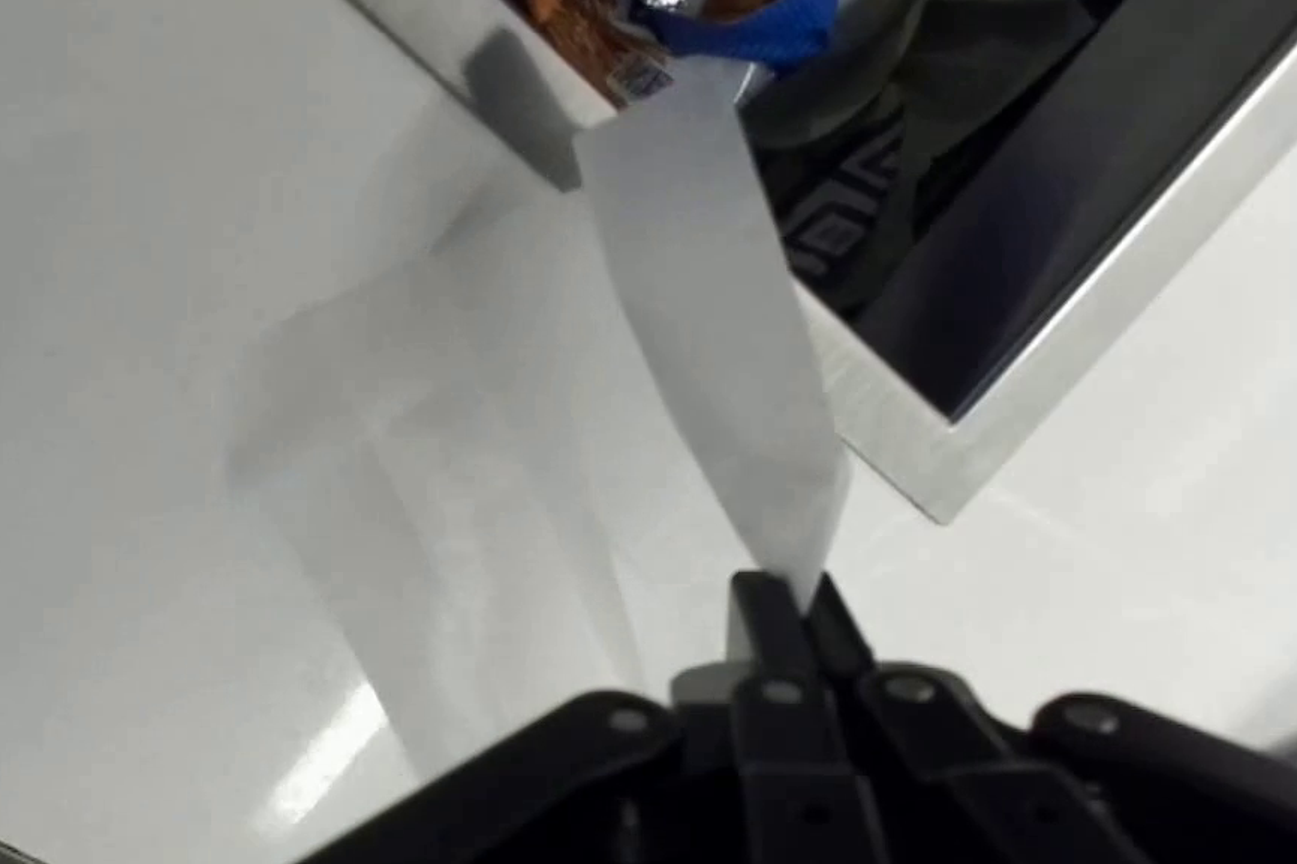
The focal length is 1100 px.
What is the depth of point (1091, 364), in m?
0.246
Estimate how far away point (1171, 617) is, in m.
0.277
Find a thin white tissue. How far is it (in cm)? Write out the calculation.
Location: (715, 316)
Edges: (656, 96), (782, 575)
Size in pixels = sqrt((782 - 656)^2 + (575 - 96)^2) = 495 px
Actual size: about 8.0 cm
Depth = focal length * actual size / size in pixels = 1100 * 8.0 / 495 = 17.8 cm
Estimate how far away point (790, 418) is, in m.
0.172
